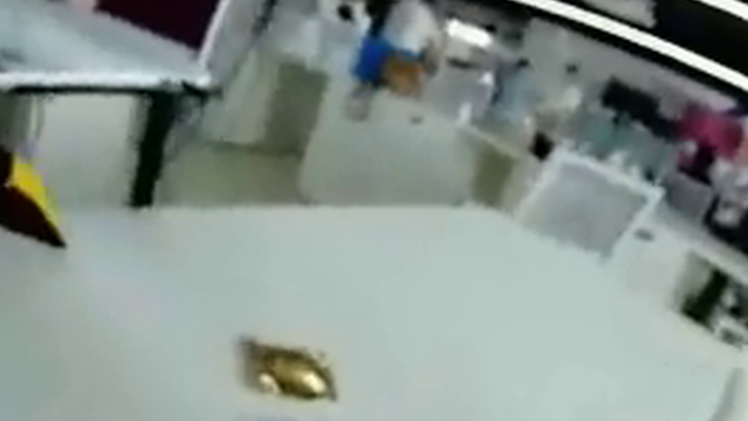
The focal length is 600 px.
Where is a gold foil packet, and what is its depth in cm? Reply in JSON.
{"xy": [283, 371], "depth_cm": 40.3}
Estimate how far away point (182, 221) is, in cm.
59.6
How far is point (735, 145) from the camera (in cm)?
323.0
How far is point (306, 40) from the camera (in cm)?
319.3
